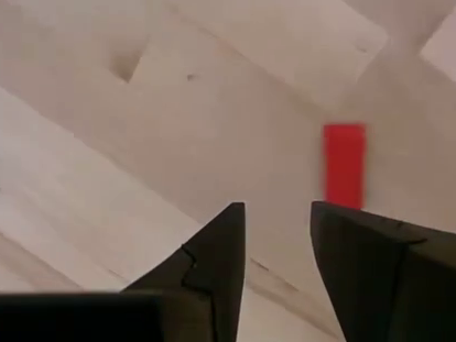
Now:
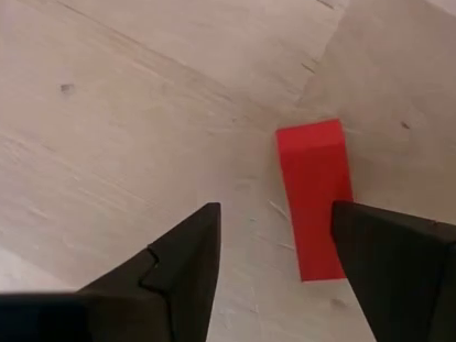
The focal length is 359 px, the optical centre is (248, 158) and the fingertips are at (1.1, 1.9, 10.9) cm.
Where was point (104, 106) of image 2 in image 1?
[214, 91]
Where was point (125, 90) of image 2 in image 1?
[229, 84]
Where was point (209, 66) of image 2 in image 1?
[287, 77]
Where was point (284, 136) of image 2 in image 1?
[329, 130]
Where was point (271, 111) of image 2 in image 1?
[322, 110]
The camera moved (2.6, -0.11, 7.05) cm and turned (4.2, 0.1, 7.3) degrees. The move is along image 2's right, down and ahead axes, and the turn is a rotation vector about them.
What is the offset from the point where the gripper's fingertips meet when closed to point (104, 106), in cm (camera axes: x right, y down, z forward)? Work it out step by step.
Same point in image 1: (214, 91)
Lens distortion: small
Corrected for the turn = (214, 91) rotated by (-4.2, -0.1, -7.3) degrees = (207, 123)
Shift in x = 207 − 104 = 103 px
Pixels from centre = 207 − 248 = -41 px
Depth = (focal length × move right − pixels from centre × move ahead) / shift = (359 × 2.6 − (-41) × 7.05) / 103 = (933.4 − (-289.05)) / 103 = 1222.45 / 103 = 11.9 cm
Right of the camera = (x − centre x) × depth / focal length = (104 − 248) × 11.9 / 359 = -4.8 cm
Down from the camera = (y − centre y) × depth / focal length = (106 − 158) × 11.9 / 359 = -1.7 cm
Offset = (right, down, depth) − fingertips = (-4.8, -1.7, 11.9) − (1.1, 1.9, 10.9) = (-5.9, -3.6, 1.0) cm
If I closed now, would that point be between the fingertips? no
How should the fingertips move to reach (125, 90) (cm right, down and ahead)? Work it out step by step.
Same point in image 1: (229, 84)
Lens distortion: small
Corrected for the turn = (229, 84) rotated by (-4.2, -0.1, -7.3) degrees = (221, 114)
Shift in x = 221 − 125 = 96 px
Pixels from centre = 221 − 248 = -27 px
Depth = (focal length × move right − pixels from centre × move ahead) / shift = (359 × 2.6 − (-27) × 7.05) / 96 = (933.4 − (-190.35)) / 96 = 1123.75 / 96 = 11.7 cm
Right of the camera = (x − centre x) × depth / focal length = (125 − 248) × 11.7 / 359 = -4.0 cm
Down from the camera = (y − centre y) × depth / focal length = (90 − 158) × 11.7 / 359 = -2.2 cm
Offset = (right, down, depth) − fingertips = (-4.0, -2.2, 11.7) − (1.1, 1.9, 10.9) = (-5.1, -4.1, 0.8) cm
If I closed now, would that point be between the fingertips? no
